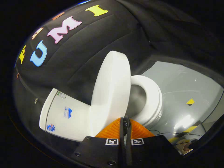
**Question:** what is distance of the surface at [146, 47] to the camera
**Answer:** 75.8 cm

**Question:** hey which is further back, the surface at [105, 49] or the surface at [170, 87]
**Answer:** the surface at [105, 49]

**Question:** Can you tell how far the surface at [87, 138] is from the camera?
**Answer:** 6.5 cm

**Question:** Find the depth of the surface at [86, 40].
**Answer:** 59.4 cm

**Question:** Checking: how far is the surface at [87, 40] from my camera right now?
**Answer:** 59.4 cm

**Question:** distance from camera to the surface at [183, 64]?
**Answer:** 52.5 cm

